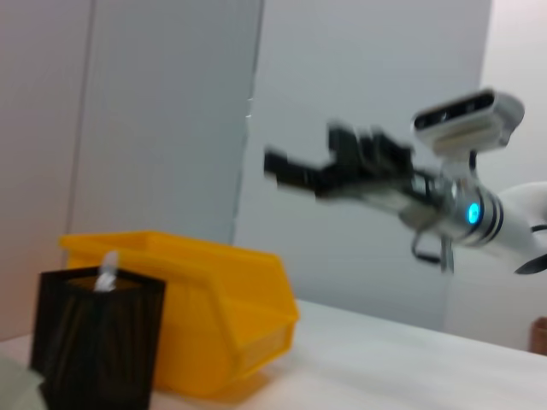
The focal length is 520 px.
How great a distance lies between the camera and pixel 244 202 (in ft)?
3.239

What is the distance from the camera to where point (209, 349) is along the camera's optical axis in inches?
18.12

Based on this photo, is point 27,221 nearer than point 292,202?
Yes

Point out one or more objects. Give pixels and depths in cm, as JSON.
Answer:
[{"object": "yellow bin", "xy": [214, 315], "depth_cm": 45.5}]

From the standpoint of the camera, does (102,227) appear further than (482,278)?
No

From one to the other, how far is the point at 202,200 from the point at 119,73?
0.279m

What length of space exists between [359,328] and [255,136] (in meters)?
0.408

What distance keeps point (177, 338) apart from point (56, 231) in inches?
8.90

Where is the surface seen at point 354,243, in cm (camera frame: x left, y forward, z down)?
(-15.9, 95.3, 6.5)

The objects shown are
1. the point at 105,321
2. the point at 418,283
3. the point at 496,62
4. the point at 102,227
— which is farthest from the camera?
the point at 496,62

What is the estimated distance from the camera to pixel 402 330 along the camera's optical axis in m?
0.791

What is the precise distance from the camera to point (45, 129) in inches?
22.56

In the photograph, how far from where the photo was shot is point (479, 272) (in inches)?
99.72

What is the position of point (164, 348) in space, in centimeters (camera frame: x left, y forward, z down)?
(9.5, 48.3, 13.1)

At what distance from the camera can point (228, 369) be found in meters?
0.453

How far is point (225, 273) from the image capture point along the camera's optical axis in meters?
0.593

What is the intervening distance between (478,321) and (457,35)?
77.52 inches

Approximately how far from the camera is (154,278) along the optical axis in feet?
1.453
